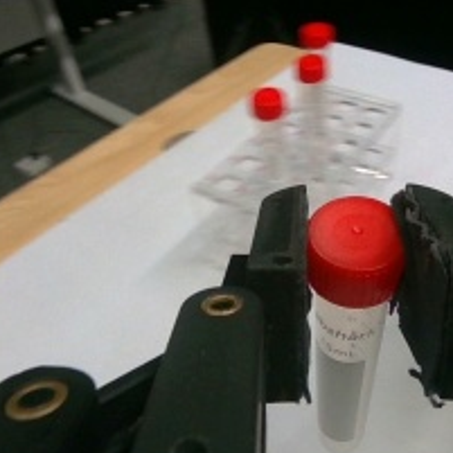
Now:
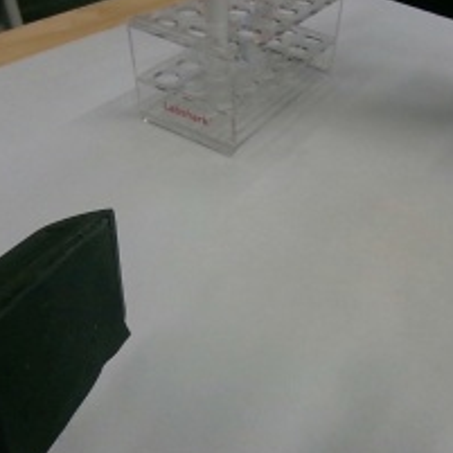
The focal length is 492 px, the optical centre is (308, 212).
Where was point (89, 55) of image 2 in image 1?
[154, 185]
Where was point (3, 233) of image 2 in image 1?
hidden
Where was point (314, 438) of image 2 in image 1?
out of view
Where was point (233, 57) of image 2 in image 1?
hidden
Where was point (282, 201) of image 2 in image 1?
hidden
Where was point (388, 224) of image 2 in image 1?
out of view
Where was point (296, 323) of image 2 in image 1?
out of view
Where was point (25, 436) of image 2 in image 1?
on the gripper
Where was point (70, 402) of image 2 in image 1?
on the gripper
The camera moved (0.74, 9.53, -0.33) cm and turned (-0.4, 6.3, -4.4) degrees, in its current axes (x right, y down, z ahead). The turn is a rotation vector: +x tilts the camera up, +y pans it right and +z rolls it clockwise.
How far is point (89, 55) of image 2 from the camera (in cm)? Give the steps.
Match in image 1: (154, 185)
Lens distortion: small
With the camera's turn undone = (154, 185) rotated by (0.4, -6.3, 4.4) degrees = (95, 166)
Parallax in y = 166 - 55 = 111 px
Pixels from centre = 166 - 212 = -46 px
Depth = (focal length * move down - pixels from centre * move ahead) / parallax = (492 * 9.53 - (-46) * (-0.33)) / 111 = (4688.76 - 15.18) / 111 = 4673.58 / 111 = 42.1 cm
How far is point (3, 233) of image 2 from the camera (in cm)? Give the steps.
Match in image 1: hidden, so can't triangulate
Depth ≈ 26.0 cm
